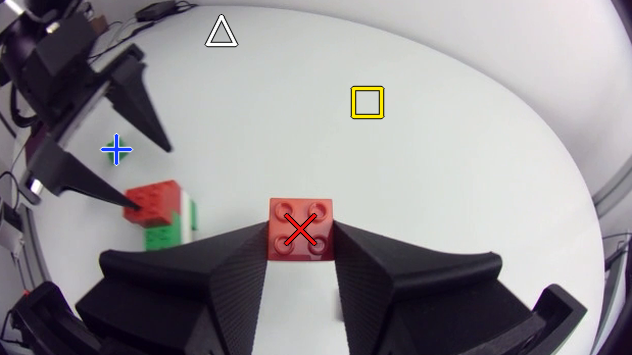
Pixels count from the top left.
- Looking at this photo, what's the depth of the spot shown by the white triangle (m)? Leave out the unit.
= 0.493
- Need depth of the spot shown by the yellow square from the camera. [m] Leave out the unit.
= 0.337
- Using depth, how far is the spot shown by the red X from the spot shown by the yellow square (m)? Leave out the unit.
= 0.277
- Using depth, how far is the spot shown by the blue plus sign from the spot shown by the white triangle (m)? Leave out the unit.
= 0.432
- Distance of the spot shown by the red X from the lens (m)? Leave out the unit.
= 0.115
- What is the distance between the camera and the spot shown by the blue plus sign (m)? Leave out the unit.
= 0.251
